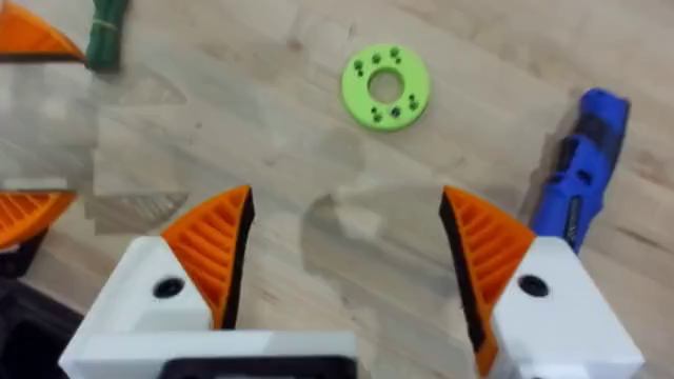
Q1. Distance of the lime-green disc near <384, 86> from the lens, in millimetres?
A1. That's 402 mm.

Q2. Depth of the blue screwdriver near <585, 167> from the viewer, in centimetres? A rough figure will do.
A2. It's about 37 cm away.

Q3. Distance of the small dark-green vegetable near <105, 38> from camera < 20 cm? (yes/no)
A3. no

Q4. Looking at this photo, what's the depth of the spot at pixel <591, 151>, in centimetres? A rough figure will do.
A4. Looks like 37 cm.

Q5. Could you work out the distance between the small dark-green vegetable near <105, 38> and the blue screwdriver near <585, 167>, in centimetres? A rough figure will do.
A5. approx 49 cm

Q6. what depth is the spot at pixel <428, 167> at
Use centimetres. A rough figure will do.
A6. 40 cm, roughly.

